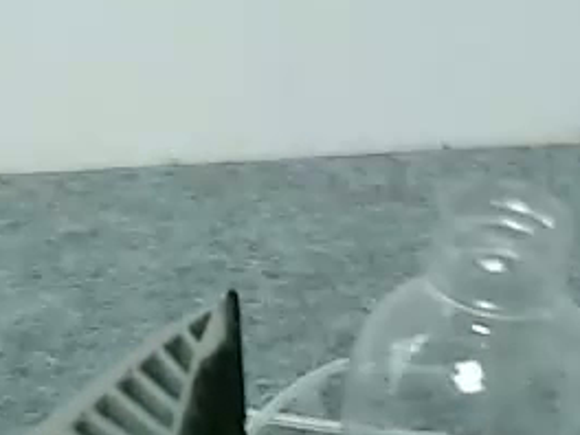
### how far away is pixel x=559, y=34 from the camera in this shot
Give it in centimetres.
50.5 centimetres

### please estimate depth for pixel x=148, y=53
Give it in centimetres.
49.9 centimetres

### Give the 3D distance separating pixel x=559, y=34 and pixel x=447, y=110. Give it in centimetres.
7.2 centimetres

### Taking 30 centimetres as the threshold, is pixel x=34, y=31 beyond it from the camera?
yes

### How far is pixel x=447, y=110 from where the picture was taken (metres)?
0.535 metres

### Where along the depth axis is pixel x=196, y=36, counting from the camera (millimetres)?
498 millimetres

